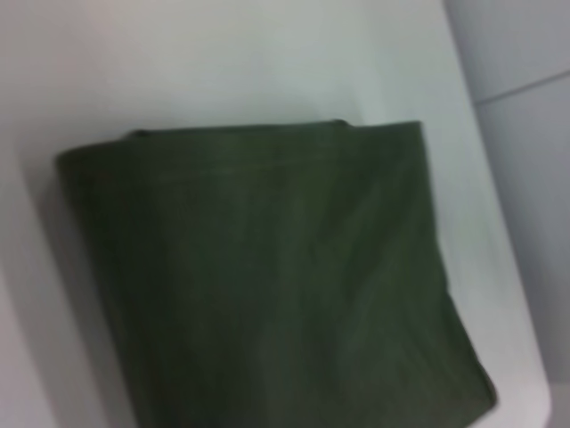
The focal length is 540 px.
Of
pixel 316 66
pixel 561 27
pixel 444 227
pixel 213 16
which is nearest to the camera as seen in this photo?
pixel 213 16

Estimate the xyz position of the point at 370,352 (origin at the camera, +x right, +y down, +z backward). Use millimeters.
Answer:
(49, 73, -293)

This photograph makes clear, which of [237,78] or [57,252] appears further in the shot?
[237,78]

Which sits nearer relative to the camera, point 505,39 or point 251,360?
point 251,360

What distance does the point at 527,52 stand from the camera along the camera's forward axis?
66.9cm

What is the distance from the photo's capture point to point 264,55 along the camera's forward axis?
0.351 m

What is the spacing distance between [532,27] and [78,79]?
602mm

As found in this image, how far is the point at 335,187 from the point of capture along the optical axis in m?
0.295

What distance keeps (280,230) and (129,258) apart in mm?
76

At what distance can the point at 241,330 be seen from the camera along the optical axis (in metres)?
0.221

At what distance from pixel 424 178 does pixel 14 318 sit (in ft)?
0.833

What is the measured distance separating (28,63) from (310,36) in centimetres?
23.3

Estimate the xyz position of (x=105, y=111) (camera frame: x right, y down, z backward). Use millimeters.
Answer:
(-78, -47, -245)

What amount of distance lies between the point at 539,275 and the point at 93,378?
2.094ft

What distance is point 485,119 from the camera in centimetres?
71.0

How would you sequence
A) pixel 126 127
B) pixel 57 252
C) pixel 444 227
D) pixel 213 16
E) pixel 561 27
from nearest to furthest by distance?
pixel 57 252 → pixel 126 127 → pixel 213 16 → pixel 444 227 → pixel 561 27

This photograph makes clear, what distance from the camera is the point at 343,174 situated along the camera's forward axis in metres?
0.301

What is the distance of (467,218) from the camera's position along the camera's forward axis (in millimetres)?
577

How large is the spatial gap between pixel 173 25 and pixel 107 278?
0.497 feet

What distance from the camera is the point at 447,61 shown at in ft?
2.120

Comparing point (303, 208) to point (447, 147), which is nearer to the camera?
point (303, 208)

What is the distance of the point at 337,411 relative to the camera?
10.34 inches

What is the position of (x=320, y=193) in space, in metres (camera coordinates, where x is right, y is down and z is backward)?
(0.021, -0.012, -0.283)
